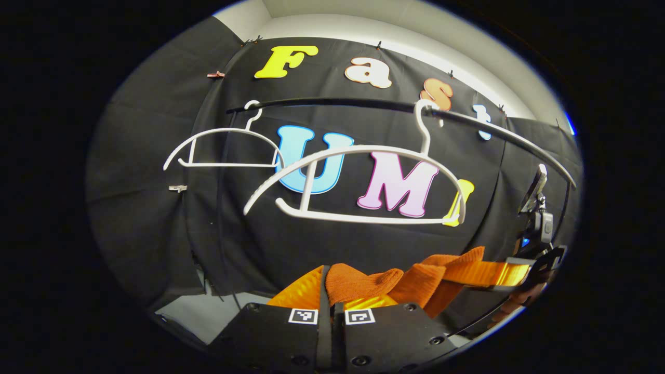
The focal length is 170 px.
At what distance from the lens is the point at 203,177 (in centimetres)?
72.4

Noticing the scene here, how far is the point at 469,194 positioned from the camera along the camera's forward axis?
2.224 ft

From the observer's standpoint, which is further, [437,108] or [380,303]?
[437,108]

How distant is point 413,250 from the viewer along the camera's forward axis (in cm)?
73.9

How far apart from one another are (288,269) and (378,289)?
86.6cm

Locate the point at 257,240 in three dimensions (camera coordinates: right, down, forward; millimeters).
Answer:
(-389, 296, 765)

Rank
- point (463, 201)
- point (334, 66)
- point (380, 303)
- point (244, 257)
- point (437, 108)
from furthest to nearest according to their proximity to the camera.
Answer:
point (244, 257), point (334, 66), point (463, 201), point (437, 108), point (380, 303)

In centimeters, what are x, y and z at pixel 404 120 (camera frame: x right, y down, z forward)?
(34.2, -37.0, 66.7)

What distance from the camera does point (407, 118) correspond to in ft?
2.184

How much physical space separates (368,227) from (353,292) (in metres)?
0.651

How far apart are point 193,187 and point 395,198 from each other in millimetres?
1100

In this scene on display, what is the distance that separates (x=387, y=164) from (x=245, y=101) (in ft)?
2.619

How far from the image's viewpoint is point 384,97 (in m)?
0.666

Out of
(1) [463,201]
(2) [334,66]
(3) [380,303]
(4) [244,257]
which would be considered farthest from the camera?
(4) [244,257]

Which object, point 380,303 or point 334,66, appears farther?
point 334,66

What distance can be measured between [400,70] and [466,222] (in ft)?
3.404

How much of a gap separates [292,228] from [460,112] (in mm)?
1144

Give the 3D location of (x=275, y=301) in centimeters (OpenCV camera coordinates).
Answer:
(-3.6, 8.1, 7.9)

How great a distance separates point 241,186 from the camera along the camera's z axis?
2.353ft

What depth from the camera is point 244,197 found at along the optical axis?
2.386ft

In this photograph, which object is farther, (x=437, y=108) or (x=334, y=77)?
(x=334, y=77)

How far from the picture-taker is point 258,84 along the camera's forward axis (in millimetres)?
651

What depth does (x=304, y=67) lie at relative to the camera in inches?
25.08
